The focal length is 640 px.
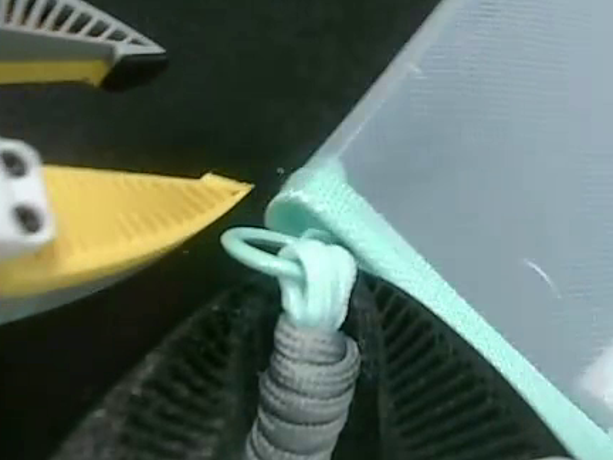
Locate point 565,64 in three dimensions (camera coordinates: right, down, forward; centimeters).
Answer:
(9.2, -5.8, 22.0)

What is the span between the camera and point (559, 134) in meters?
0.217

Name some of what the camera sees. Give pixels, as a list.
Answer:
- grey cord [297, 399]

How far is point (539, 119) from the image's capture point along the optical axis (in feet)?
0.712

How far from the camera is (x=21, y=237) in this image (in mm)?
105

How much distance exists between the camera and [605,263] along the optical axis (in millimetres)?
211

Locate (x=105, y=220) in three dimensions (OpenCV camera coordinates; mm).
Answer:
(-39, -2, 128)

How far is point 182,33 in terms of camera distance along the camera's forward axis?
21.1 centimetres

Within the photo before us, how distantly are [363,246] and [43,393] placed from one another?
0.105 meters

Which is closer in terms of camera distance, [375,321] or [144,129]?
[375,321]

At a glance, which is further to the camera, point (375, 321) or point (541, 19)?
point (541, 19)

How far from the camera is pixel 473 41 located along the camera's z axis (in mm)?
218

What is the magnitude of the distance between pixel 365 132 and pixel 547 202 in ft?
0.217

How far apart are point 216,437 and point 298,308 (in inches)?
1.05

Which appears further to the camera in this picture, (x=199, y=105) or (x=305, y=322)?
(x=199, y=105)

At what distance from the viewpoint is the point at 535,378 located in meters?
0.168

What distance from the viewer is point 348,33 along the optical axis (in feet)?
0.706
